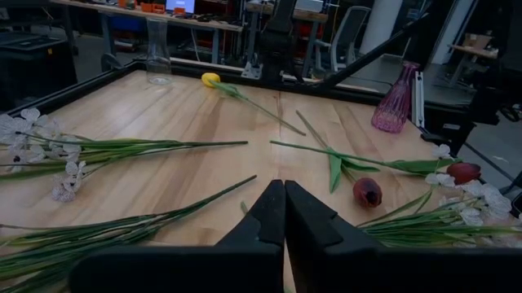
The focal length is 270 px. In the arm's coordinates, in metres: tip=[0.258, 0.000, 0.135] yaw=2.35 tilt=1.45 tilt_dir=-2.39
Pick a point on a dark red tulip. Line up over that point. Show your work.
Dark red tulip: at (367, 190)
Going straight down, the gripper lands: below the image
Gap right in the image ≈ 0.137 m
Gap up in the image ≈ 0.178 m
Image right, in the arm's axes = (cos(yaw), sin(yaw)) = (cos(2.35), sin(2.35)) = (-0.703, 0.711)
Image up, in the arm's axes = (-sin(yaw), cos(yaw)) = (-0.711, -0.703)
Move = gap right · image right + gap up · image up = 0.137 · (-0.703, 0.711) + 0.178 · (-0.711, -0.703) = (-0.223, -0.028) m
New position = tip + move = (0.258, 0.000) + (-0.223, -0.028) = (0.035, -0.028) m
Distance to move = √((-0.223)² + (-0.028)²) = 0.225 m
Lined up before moving (within 0.02 m)? 0.225 ≥ 0.02, so no
